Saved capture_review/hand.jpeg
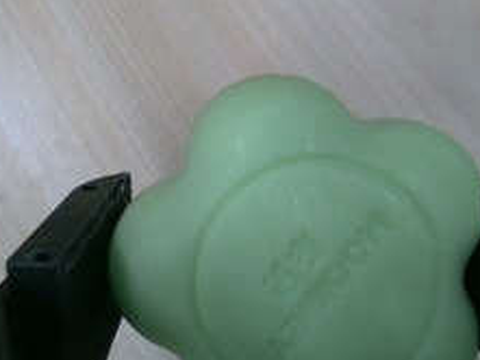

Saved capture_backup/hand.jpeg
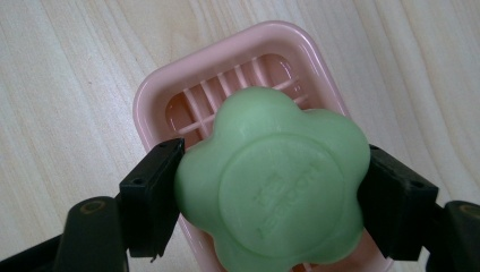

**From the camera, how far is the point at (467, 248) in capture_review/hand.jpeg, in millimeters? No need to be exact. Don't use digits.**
Seventy-seven millimetres.

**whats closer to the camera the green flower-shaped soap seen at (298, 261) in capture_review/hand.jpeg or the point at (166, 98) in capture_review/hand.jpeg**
The green flower-shaped soap seen at (298, 261) in capture_review/hand.jpeg.

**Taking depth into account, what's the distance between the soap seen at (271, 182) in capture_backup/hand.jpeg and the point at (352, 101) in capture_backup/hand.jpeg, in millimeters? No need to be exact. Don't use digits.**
Ninety-four millimetres.

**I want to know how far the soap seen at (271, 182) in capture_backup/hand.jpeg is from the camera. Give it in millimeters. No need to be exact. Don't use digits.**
Sixty-seven millimetres.

